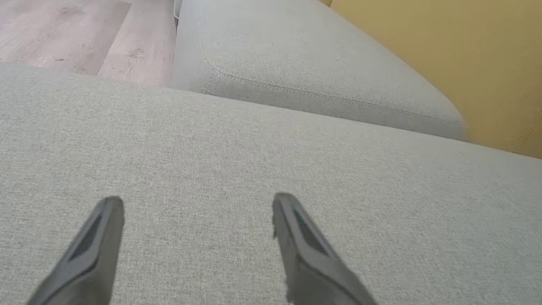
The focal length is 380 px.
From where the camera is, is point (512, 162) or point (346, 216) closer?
point (346, 216)

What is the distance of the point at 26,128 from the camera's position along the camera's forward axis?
28.5 cm

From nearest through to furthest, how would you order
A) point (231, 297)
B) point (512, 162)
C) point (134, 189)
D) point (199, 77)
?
point (231, 297) < point (134, 189) < point (512, 162) < point (199, 77)

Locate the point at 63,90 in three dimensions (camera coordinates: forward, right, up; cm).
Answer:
(36.7, -21.6, 6.7)

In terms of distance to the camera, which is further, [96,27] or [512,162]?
[96,27]

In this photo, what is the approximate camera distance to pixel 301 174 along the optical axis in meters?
0.341

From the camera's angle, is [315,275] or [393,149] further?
[393,149]

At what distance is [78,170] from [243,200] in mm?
125

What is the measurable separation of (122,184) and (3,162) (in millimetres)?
89

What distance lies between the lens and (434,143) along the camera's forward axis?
0.519 metres

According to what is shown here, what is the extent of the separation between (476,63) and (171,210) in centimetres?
85.0

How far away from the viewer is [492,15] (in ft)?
2.922

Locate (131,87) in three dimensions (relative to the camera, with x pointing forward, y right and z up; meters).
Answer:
(0.432, -0.165, 0.079)

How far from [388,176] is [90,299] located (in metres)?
0.346

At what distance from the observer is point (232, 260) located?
235mm

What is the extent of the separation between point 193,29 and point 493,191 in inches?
27.94

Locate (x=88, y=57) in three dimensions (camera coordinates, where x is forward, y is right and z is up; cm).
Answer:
(137.1, -69.6, 36.9)

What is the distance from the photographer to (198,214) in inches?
10.14

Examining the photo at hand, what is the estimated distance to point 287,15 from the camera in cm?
105.3

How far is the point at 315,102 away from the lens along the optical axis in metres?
0.706

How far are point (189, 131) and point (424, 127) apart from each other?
561 mm

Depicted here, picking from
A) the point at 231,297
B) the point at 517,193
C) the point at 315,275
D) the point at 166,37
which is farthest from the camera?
the point at 166,37

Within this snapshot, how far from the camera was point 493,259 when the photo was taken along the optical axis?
0.320 metres
